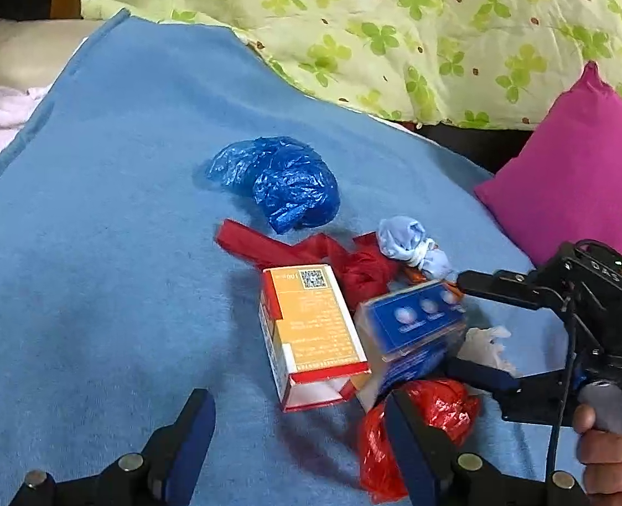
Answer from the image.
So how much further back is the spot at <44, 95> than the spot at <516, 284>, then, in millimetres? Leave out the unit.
132

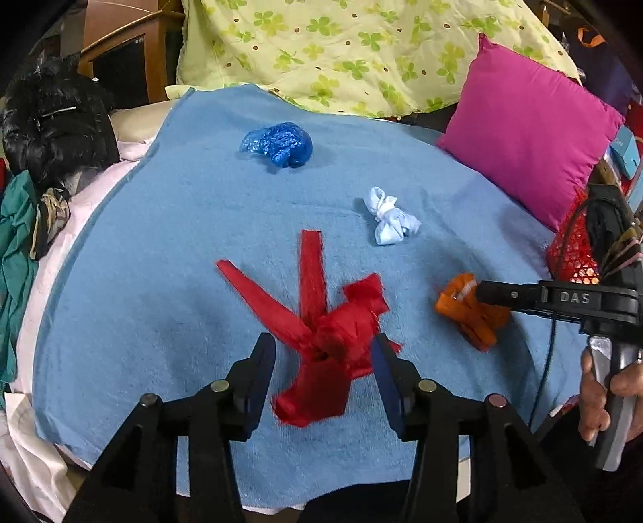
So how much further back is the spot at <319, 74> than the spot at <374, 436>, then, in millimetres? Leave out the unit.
496

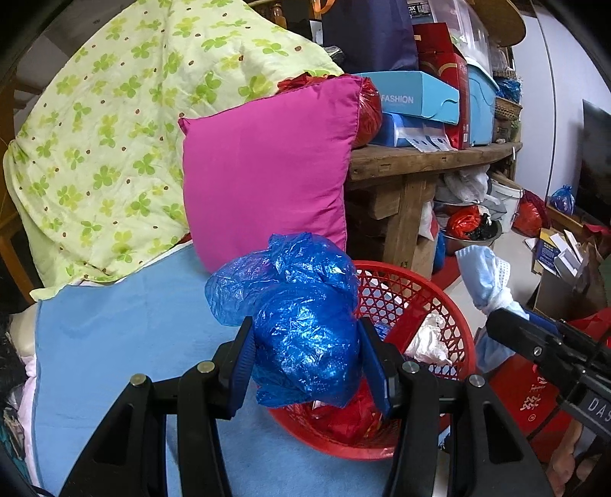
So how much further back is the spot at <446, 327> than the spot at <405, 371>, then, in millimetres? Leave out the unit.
171

